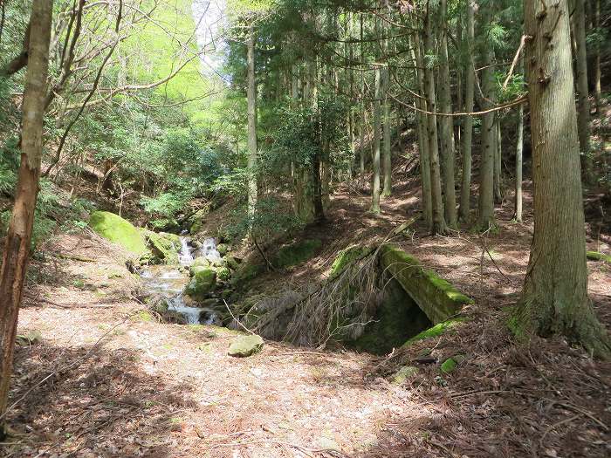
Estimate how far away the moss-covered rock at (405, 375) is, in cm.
327.0
